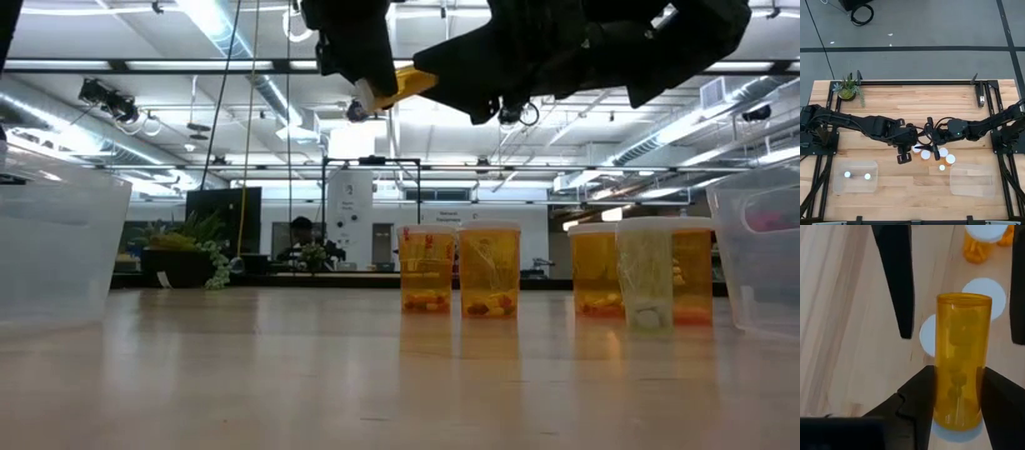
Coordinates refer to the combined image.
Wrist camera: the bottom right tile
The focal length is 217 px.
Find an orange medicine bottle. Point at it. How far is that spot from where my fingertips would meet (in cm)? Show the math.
Where the fingertips would meet: pixel (960, 378), depth ≈ 11.0 cm
Orange medicine bottle: pixel (960, 352), depth ≈ 8.7 cm
Forward = object depth - fingertip depth = 8.7 - 11.0 = -2.3 cm
Right of the fingertips ≈ -0.2 cm
Down from the fingertips ≈ -1.4 cm
Total distance = √(forward² + right² + down²) = √((-2.3)² + (-0.2)² + (-1.4)²) = 2.7 cm
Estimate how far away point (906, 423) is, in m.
0.056
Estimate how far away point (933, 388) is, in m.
0.093
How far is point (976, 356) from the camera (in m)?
0.089
